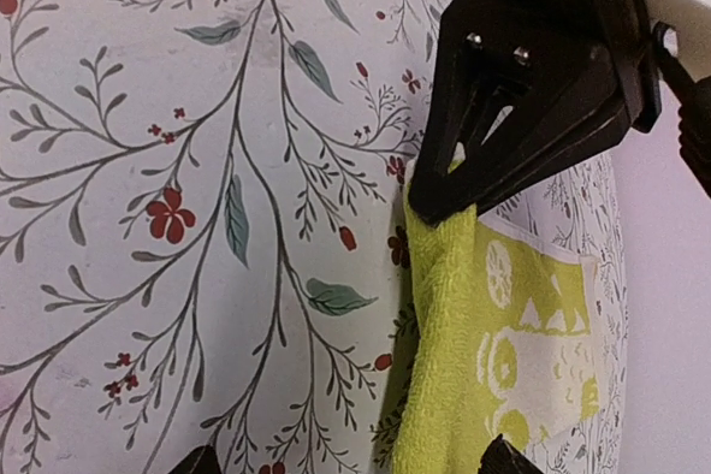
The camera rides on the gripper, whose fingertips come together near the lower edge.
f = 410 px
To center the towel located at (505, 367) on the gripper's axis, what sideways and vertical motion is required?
Right by 8.1 centimeters, then down by 4.7 centimeters.
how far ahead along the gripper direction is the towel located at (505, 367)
Roughly 9.0 centimeters.
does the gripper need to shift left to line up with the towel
Nope.
